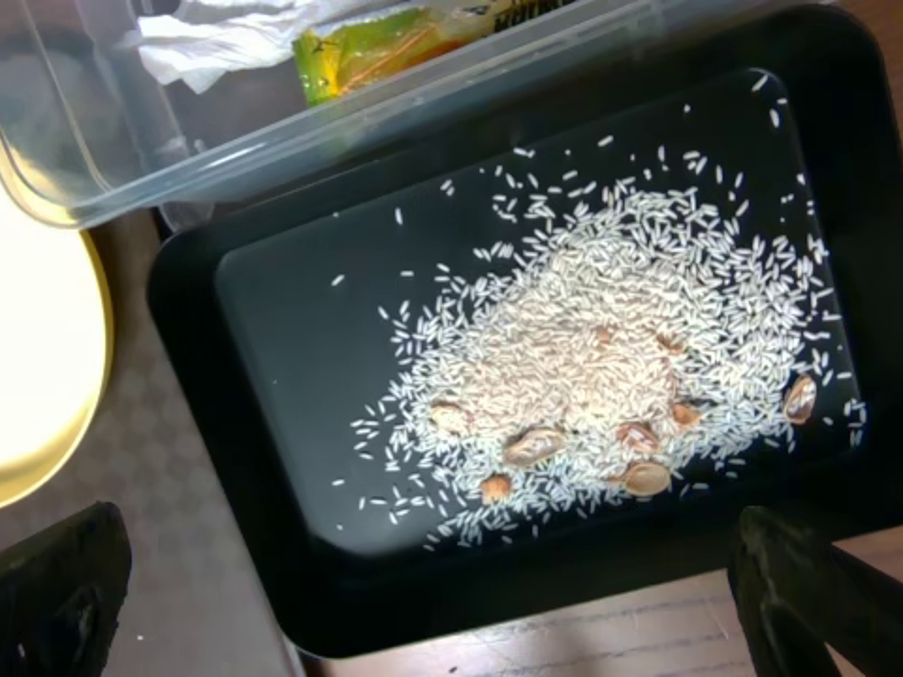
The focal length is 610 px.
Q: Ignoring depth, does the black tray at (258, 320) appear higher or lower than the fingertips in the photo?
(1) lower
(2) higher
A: 2
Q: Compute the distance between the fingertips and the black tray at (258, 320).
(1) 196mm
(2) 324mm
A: 1
